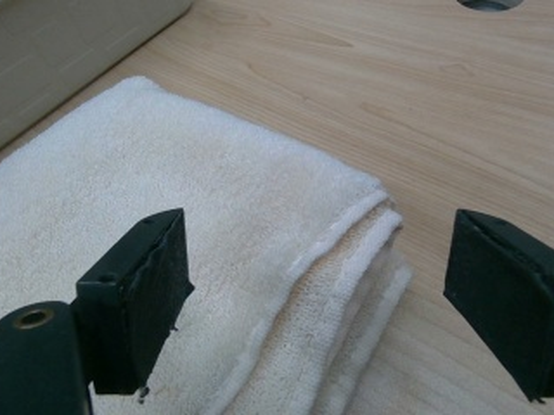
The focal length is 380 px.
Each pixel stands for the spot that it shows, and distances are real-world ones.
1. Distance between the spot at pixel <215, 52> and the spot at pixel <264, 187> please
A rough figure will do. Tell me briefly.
Roughly 0.19 meters in a straight line.
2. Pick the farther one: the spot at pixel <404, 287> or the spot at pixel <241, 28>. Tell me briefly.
The spot at pixel <241, 28> is further away.
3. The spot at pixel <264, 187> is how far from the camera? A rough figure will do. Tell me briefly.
That's 0.13 meters.
